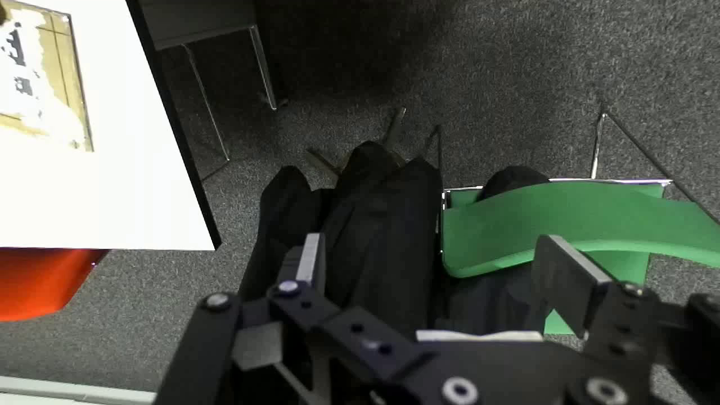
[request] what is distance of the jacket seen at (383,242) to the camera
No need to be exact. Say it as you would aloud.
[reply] Fifty-seven centimetres.
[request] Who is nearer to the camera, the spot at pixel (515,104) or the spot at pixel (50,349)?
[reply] The spot at pixel (515,104).
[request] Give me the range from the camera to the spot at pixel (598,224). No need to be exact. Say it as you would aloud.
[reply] Fifty-nine centimetres.
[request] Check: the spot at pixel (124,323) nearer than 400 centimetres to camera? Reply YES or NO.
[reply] YES.
